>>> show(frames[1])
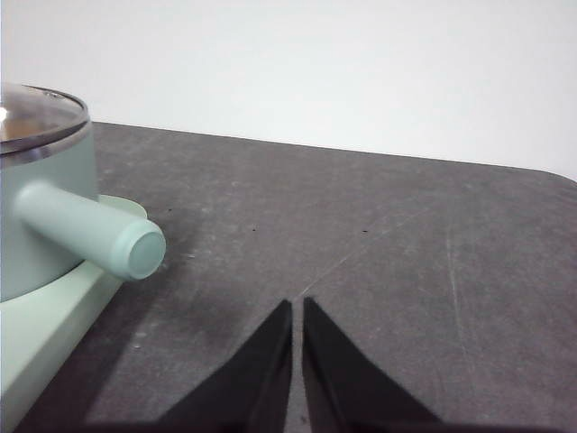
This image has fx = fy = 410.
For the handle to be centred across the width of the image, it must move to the right.
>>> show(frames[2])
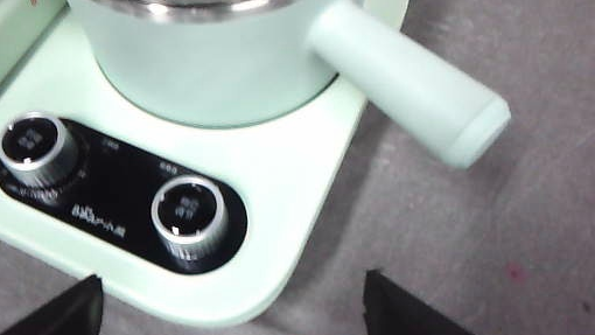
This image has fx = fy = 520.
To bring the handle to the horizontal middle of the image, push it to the left.
